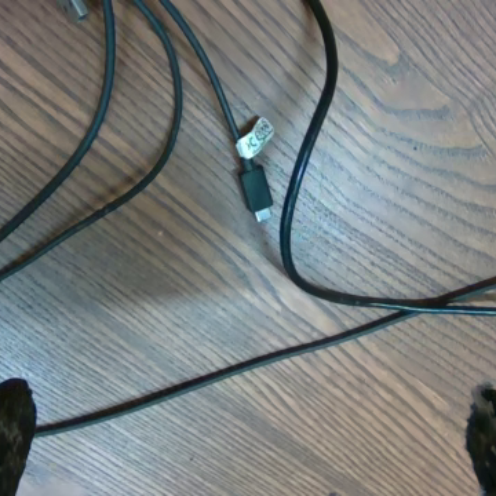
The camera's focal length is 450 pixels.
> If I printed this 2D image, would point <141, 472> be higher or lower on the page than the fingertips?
Lower
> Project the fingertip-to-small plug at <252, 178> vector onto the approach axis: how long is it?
134 mm
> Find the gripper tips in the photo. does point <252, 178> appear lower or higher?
Higher
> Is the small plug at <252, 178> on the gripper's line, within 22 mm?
Yes
